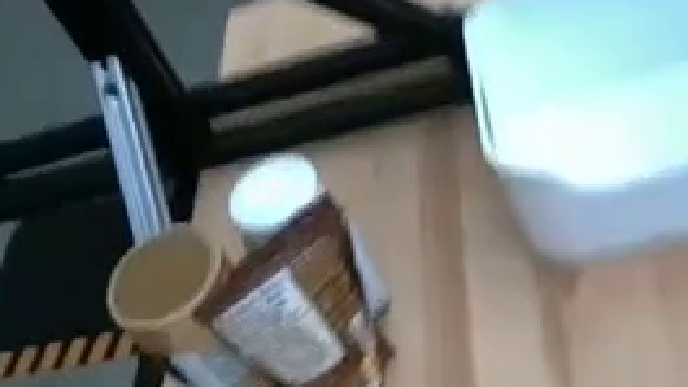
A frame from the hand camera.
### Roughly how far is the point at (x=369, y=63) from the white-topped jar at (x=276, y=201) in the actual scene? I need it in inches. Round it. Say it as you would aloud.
Nine inches.

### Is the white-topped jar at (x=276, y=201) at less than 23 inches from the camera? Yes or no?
Yes.

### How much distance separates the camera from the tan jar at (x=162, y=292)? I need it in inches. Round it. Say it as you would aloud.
Fifteen inches.

